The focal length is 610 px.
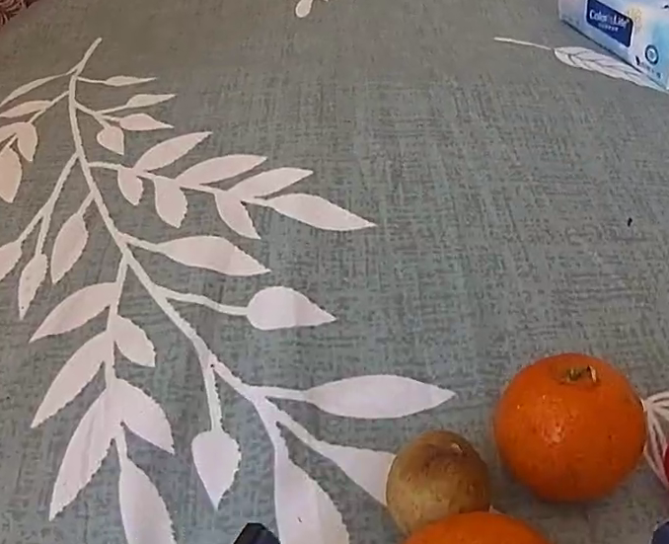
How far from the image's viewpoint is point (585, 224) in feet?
0.741

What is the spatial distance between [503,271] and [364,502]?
9.9cm

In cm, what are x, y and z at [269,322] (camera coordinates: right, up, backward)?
(-2.1, -1.5, -19.2)

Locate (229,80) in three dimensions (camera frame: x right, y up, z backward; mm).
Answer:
(-59, 103, -316)

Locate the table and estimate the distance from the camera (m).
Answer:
[373, 153], 0.261 m

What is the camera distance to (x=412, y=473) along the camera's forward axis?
13.2 cm

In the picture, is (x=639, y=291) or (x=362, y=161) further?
(x=362, y=161)

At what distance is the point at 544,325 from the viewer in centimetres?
18.8

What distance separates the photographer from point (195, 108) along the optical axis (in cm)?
29.5

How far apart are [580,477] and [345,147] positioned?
17.8 centimetres

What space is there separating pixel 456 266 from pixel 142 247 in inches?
4.58

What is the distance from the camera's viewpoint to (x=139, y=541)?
0.140 metres

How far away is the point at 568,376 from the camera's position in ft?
0.447

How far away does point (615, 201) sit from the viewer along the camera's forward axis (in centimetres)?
23.7

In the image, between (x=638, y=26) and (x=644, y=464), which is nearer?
(x=644, y=464)

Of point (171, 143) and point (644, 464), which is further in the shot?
point (171, 143)

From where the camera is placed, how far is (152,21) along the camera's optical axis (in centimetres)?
39.7

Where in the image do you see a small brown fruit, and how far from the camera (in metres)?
[437,478], 0.129 metres

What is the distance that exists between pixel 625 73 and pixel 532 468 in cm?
29.2
